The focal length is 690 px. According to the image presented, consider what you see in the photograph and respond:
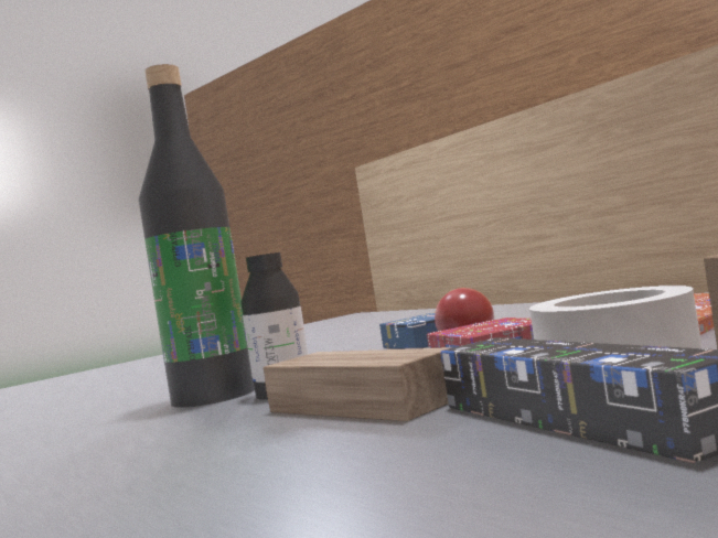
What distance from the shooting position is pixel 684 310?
17.62 inches

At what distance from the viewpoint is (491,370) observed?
1.291ft

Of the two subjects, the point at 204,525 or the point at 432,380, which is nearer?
the point at 204,525

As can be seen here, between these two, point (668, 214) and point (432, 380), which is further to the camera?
point (668, 214)

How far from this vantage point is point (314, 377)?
47.8 cm

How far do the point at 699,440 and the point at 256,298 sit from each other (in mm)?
371

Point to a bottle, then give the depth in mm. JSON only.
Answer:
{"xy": [191, 259], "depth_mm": 595}

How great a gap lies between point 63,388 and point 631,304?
0.716 meters

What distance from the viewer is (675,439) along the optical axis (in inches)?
11.17

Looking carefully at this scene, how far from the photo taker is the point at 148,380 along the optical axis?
2.705 ft

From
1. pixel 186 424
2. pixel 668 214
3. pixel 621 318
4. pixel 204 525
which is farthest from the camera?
pixel 668 214

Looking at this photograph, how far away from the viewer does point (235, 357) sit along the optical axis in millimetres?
609

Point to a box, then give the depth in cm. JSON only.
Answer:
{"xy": [613, 393], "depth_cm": 31.1}

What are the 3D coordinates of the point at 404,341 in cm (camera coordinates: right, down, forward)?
(4.9, 7.8, 74.5)

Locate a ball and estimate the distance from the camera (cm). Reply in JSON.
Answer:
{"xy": [462, 309], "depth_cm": 66.4}

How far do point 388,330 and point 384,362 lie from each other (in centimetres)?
32.4

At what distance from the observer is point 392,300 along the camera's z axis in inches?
54.78

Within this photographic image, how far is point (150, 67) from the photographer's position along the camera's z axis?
0.617m

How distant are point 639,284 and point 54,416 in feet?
2.460

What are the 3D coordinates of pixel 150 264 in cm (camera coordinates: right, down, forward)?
(-18.3, -0.4, 61.0)
